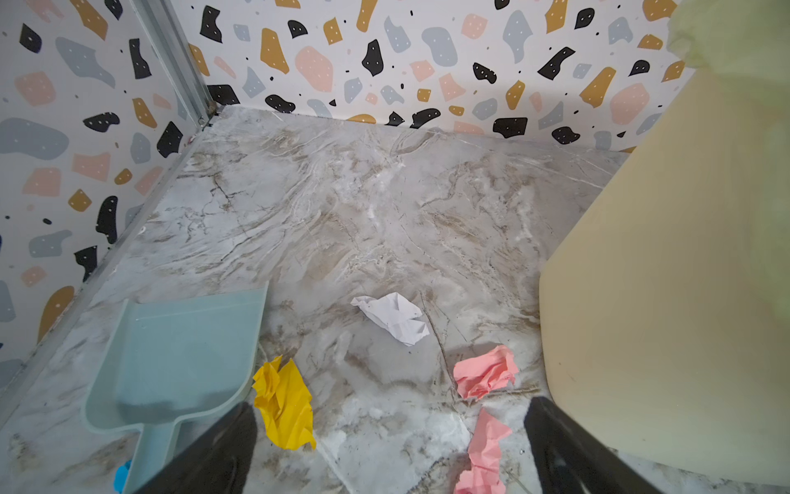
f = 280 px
Seen from the camera, does reaching the white scrap at pixel (393, 316) from its left put the hand between the teal dustpan and the white scrap at pixel (393, 316)?
A: no B: yes
B

To protect a centred gripper from the teal dustpan, on which side should a bumper pad go, left or right?
A: left B: right
A

Turn the image a quarter turn anticlockwise: which of the yellow scrap at pixel (284, 404) or the white scrap at pixel (393, 316) is then nearer the right-hand edge?
A: the white scrap B: the yellow scrap
B

